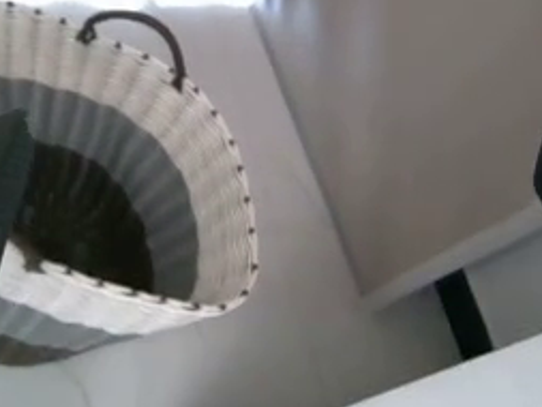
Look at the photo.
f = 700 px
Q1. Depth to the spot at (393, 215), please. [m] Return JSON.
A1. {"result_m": 1.40}

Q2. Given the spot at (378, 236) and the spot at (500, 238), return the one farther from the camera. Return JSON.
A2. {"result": "spot at (378, 236)"}

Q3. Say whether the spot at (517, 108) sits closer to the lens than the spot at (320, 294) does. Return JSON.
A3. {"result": true}

